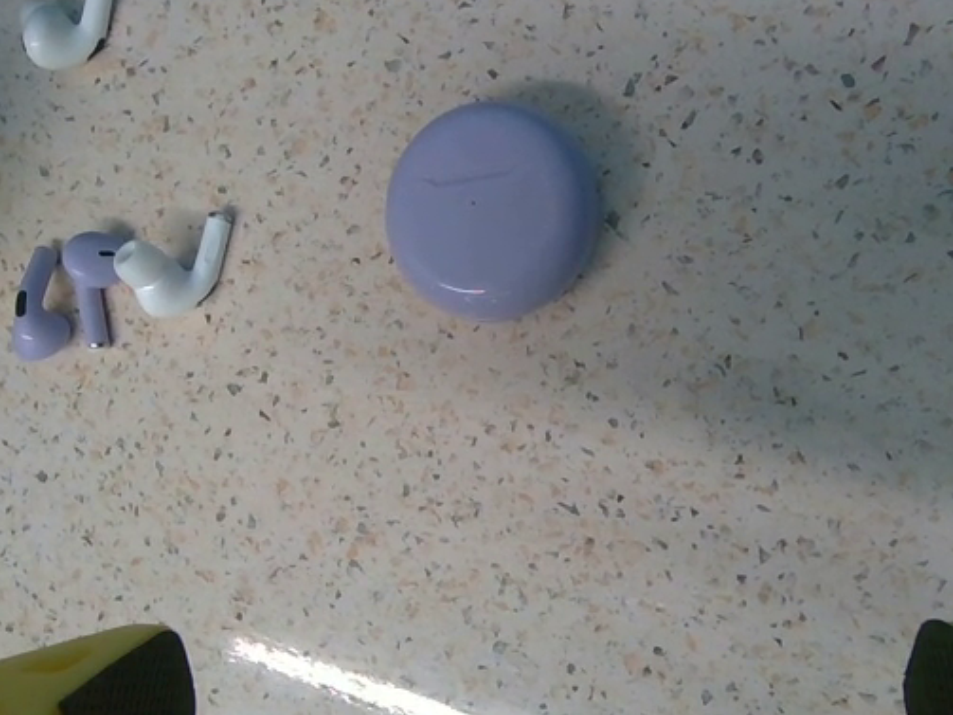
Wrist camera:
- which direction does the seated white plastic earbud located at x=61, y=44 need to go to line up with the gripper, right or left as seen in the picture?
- Right
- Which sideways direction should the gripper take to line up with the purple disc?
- Left
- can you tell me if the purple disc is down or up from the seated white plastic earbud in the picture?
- Down
